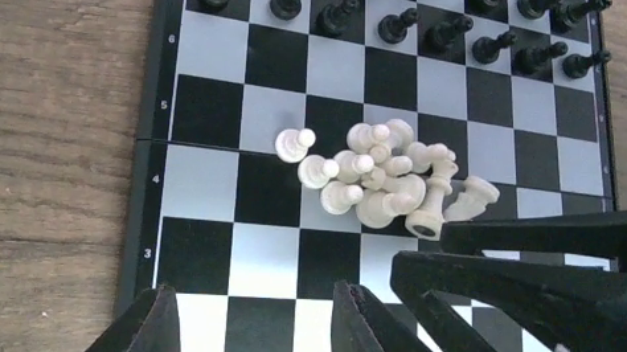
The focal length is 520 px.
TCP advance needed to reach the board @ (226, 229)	4.7 inches
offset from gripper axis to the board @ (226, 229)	Left: 0.5 inches / down: 2.6 inches
